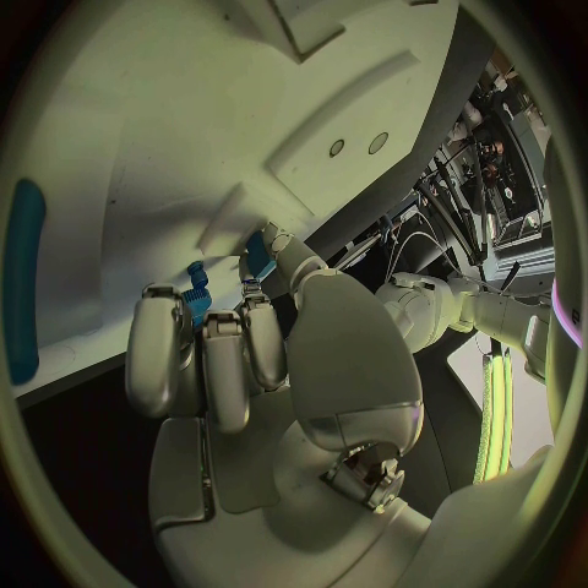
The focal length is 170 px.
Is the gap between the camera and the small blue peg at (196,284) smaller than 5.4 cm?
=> No.
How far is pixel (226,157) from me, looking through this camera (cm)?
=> Approx. 6.5 cm.
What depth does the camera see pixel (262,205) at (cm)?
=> Approx. 10.5 cm.
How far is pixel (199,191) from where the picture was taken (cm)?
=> Approx. 7.1 cm.
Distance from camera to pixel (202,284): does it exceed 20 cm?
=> No.
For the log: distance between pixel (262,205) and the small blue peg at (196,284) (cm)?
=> Approx. 7.1 cm.
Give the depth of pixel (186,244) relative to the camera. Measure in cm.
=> Approx. 9.6 cm.
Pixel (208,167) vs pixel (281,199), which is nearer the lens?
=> Pixel (208,167).
